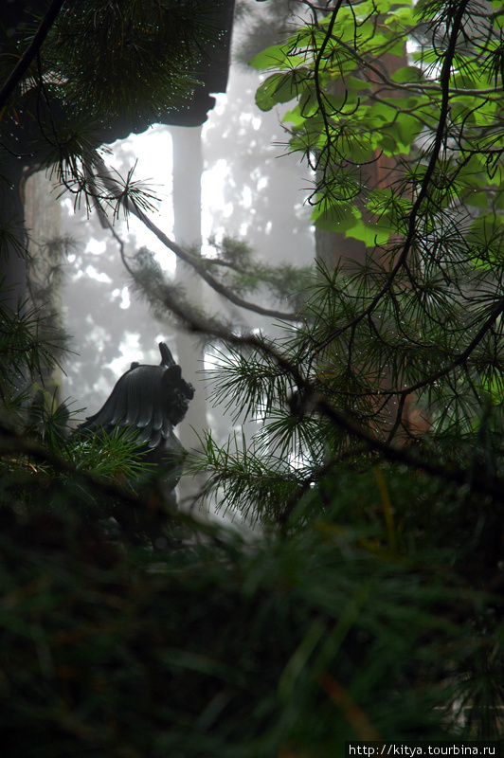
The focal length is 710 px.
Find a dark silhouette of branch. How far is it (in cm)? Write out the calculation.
Position in the image: (179, 249)
Edge pixels: (88, 175), (298, 319)
Span in pixels = sqrt((298 - 88)**2 + (319 - 175)**2) = 255 px
Real span ~ 80.0 cm
Distance from the camera = focal length * real span / span in pixels = 710 * 80.0 / 255 = 222.7 cm
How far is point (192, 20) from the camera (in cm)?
102.2
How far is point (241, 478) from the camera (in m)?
0.946
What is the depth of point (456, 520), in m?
0.658
